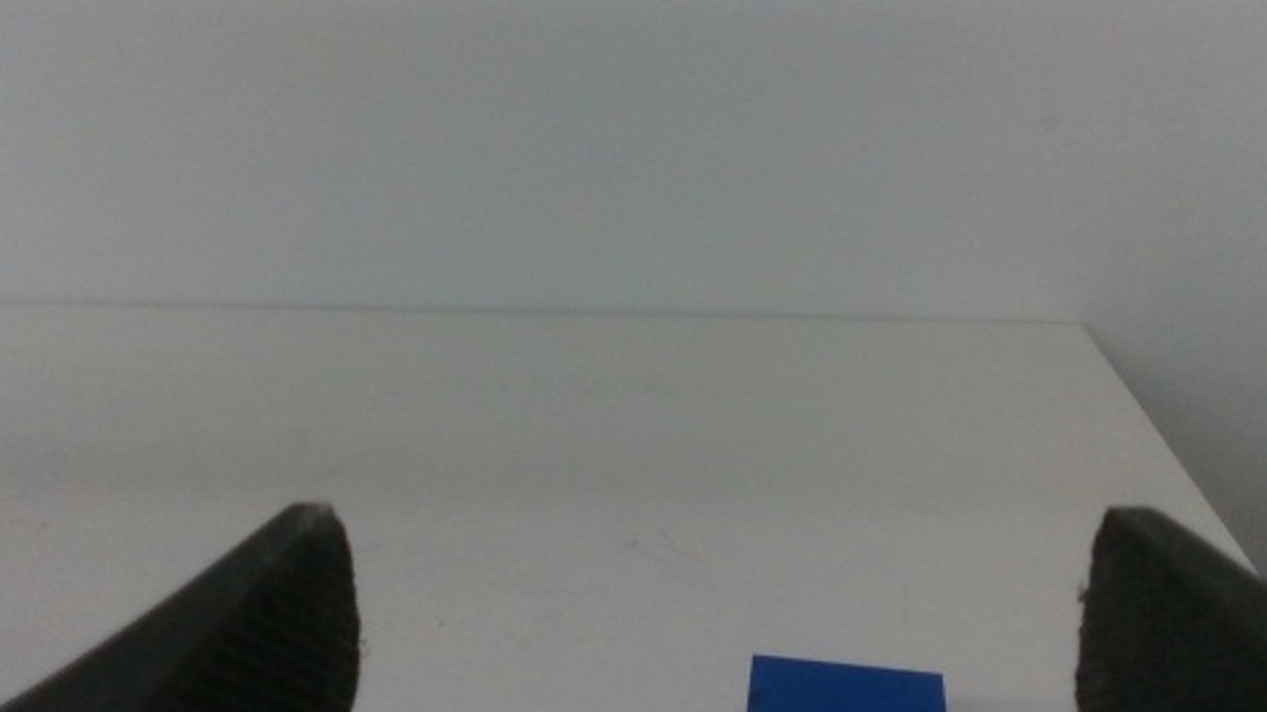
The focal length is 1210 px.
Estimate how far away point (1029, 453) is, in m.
0.525
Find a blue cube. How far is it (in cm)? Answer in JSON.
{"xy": [847, 699], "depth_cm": 32.8}
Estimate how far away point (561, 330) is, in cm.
65.2
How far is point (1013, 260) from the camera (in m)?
0.648
